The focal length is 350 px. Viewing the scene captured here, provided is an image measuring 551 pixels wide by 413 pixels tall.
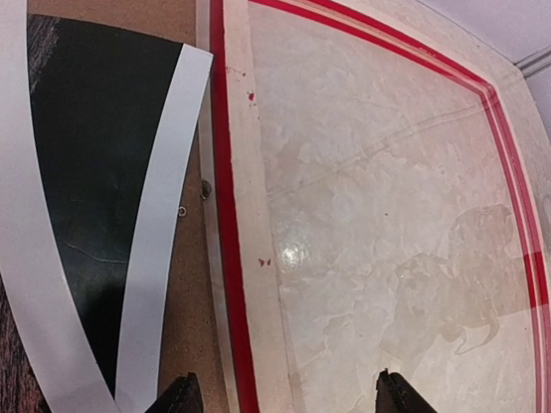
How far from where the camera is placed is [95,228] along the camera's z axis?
4.82 inches

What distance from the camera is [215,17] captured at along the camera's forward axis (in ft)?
0.570

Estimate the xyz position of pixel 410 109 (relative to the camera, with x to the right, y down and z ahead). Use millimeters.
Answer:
(105, -76, 254)

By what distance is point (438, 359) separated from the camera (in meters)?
0.196

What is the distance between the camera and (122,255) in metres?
0.125

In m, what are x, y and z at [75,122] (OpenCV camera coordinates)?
(-0.084, -0.035, 0.128)

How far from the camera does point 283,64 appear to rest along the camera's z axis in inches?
7.93

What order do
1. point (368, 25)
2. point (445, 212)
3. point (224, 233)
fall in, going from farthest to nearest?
point (368, 25), point (445, 212), point (224, 233)

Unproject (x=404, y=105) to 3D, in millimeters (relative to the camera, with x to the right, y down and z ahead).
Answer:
(99, -78, 252)

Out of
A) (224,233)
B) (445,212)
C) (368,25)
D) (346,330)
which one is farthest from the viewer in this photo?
(368,25)

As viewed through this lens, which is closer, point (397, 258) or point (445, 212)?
point (397, 258)

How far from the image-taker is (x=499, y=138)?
33.7 cm

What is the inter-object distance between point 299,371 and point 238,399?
3.3cm

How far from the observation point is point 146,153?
0.140 meters

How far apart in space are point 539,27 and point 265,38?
55.0 centimetres

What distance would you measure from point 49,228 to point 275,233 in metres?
0.100

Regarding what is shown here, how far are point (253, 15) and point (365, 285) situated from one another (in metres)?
0.178

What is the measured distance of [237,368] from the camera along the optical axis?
0.132m

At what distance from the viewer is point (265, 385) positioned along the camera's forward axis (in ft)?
0.396

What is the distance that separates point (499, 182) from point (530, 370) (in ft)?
0.645

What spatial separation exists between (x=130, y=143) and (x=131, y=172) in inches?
0.51

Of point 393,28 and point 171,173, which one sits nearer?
point 171,173
